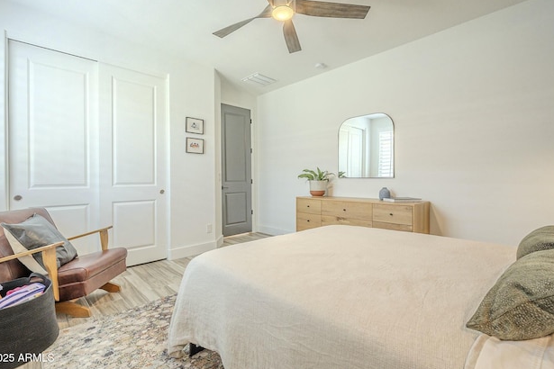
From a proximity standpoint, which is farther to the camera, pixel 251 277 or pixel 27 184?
pixel 27 184

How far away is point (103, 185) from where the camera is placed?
291 cm

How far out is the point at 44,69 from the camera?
2.57 meters

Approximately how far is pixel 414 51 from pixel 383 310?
327cm

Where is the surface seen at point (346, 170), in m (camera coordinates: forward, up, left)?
(3.73, 0.21, -1.02)

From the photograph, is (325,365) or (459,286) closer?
(325,365)

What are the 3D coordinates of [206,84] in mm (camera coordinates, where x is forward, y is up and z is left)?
(3697, 1459, 1021)

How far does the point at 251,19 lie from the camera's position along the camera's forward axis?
6.86ft

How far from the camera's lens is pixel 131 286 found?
2.52 meters

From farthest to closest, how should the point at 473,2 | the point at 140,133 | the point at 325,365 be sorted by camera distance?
1. the point at 140,133
2. the point at 473,2
3. the point at 325,365

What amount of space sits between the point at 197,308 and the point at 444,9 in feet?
10.8

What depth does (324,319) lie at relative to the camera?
2.63ft

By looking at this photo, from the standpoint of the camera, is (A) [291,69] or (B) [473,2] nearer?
(B) [473,2]

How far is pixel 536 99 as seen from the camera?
7.68 ft

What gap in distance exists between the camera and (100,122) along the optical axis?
9.43 ft

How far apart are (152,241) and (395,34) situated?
384cm

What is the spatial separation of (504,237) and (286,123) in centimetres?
331

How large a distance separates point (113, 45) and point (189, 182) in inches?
71.6

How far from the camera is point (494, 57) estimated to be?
2.54 m

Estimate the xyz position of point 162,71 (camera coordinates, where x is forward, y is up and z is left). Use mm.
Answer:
(3289, 1462, 1478)

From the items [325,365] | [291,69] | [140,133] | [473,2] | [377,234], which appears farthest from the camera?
[291,69]

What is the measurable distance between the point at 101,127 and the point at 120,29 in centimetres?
110

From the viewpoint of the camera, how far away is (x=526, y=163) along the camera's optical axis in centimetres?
240
